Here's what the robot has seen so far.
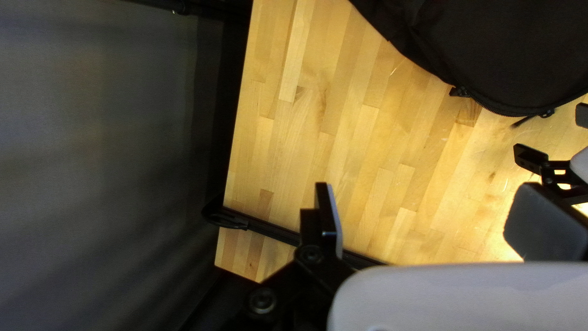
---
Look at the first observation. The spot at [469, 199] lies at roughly 526 millimetres from the camera.
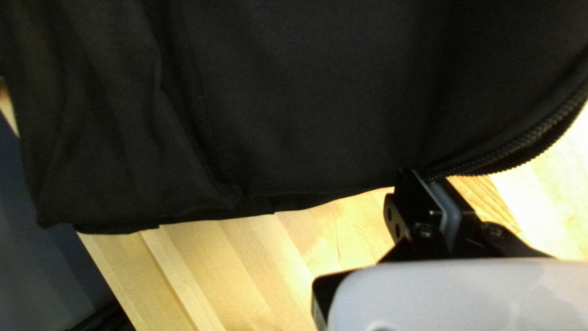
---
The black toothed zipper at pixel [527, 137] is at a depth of 111 millimetres.
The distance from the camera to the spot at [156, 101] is 176 millimetres.
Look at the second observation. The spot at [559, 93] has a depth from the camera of 104 millimetres.
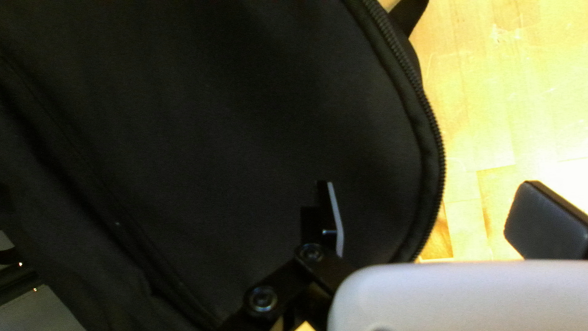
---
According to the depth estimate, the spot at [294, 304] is 97 millimetres from the camera.
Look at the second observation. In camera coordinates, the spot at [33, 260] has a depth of 441 millimetres.
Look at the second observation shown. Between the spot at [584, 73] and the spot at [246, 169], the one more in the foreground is the spot at [584, 73].
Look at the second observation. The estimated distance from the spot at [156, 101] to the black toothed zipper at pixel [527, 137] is 171 millimetres.
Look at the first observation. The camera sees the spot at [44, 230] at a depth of 466 millimetres.
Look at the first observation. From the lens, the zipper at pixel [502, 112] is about 452 millimetres away.
